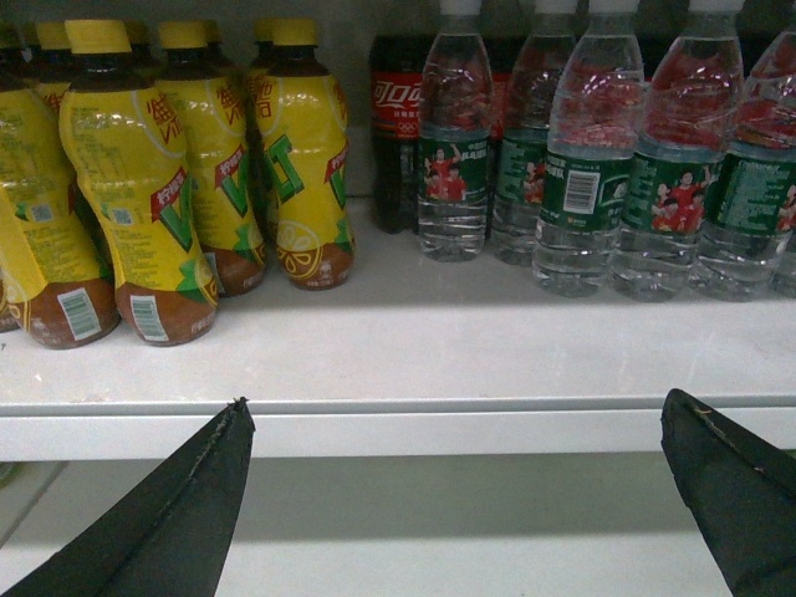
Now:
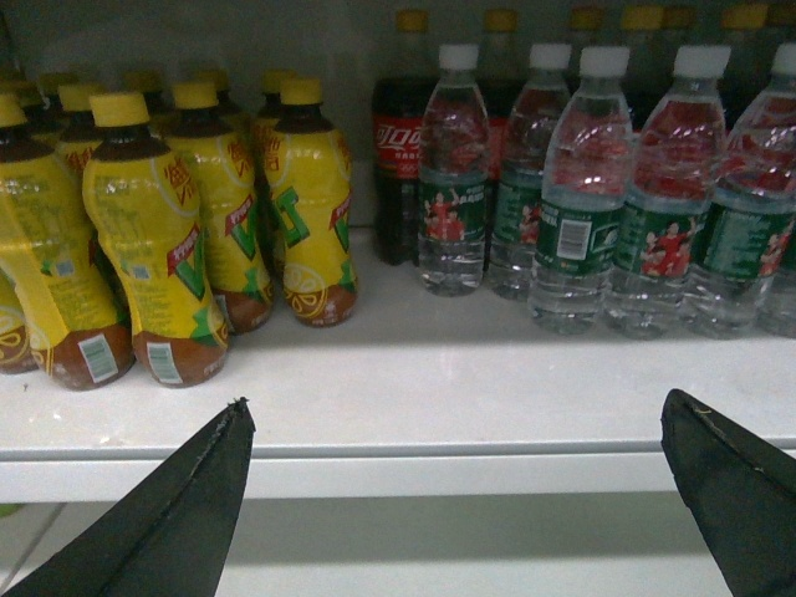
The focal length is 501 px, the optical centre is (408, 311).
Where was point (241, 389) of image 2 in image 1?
[231, 348]
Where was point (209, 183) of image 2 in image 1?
[197, 130]
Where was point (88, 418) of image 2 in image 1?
[68, 375]
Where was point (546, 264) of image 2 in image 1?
[552, 220]
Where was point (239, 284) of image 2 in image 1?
[229, 241]
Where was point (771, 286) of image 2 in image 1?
[787, 246]
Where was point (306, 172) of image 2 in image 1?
[300, 119]
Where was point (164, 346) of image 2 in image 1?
[149, 299]
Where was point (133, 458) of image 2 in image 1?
[114, 415]
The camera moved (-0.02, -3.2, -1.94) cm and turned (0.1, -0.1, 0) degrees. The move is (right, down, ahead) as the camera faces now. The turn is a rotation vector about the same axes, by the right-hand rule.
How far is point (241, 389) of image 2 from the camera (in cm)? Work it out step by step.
Same point in image 1: (231, 348)
Lens distortion: small
With the camera's turn undone = (231, 348) rotated by (-0.1, 0.1, 0) degrees = (232, 349)
Shift in y = 349 - 389 = -40 px
Pixels from centre = 349 - 311 = 38 px
Depth = (focal length * move down - pixels from centre * move ahead) / shift = (501 * (-3.2) - 38 * (-1.94)) / (-40) = (-1603.2 - (-73.72)) / (-40) = -1529.48 / (-40) = 38.2 cm
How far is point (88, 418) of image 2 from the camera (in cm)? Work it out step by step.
Same point in image 1: (68, 375)
Lens distortion: small
With the camera's turn undone = (68, 375) rotated by (-0.1, 0.1, 0) degrees = (69, 376)
Shift in y = 376 - 418 = -42 px
Pixels from centre = 376 - 311 = 65 px
Depth = (focal length * move down - pixels from centre * move ahead) / shift = (501 * (-3.2) - 65 * (-1.94)) / (-42) = (-1603.2 - (-126.1)) / (-42) = -1477.1 / (-42) = 35.2 cm
